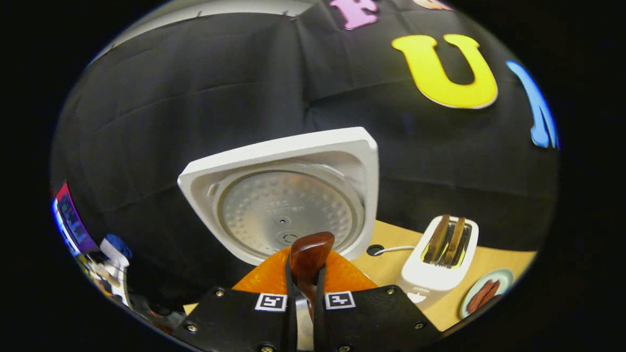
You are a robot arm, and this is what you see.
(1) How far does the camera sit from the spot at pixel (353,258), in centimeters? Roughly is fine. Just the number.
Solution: 22
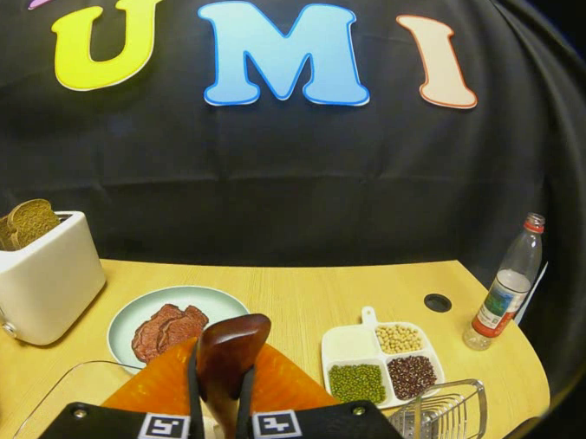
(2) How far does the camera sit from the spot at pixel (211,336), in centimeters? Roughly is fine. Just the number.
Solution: 8
